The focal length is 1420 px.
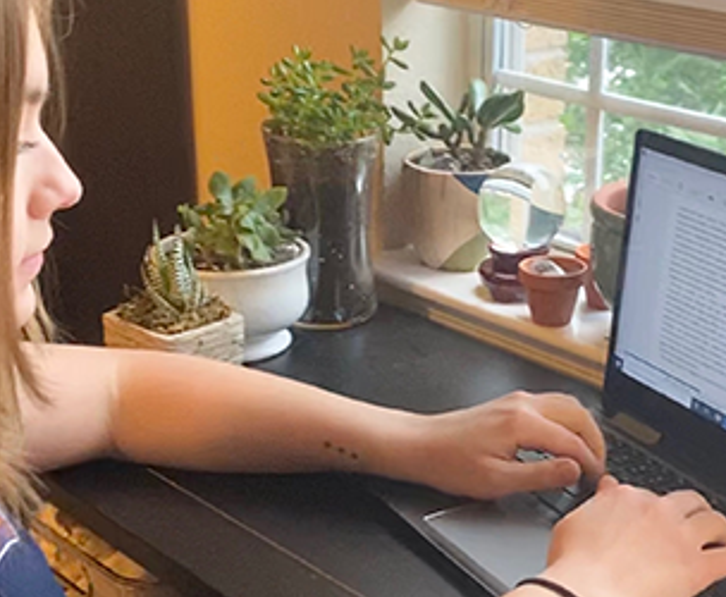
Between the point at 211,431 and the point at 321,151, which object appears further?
the point at 321,151

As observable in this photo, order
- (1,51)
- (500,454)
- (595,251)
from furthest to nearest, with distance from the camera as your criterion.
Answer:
(595,251) > (500,454) > (1,51)

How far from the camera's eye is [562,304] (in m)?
1.49

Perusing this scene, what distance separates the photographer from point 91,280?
2034mm

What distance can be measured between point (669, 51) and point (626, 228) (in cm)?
38

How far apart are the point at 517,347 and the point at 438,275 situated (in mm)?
187

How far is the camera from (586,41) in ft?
5.41

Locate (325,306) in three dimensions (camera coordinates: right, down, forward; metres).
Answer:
(-0.04, 0.01, 1.60)

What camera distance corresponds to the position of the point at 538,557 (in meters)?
1.08

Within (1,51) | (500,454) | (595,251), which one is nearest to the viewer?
(1,51)

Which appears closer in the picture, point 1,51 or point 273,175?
point 1,51

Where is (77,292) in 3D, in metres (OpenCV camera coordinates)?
(-0.40, -0.01, 2.03)

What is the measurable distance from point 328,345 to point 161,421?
0.32 metres

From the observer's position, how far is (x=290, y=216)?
5.17ft

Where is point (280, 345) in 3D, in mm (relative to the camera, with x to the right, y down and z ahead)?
(-87, 50, 1523)

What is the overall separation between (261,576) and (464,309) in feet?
1.81

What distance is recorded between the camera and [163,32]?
1.93 meters

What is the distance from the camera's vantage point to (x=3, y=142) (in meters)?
0.82

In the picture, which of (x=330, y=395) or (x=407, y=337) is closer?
(x=330, y=395)

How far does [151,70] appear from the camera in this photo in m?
1.94

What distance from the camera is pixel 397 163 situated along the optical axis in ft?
5.60

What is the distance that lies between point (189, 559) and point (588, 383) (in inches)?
19.4

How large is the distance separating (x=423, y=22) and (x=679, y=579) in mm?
930
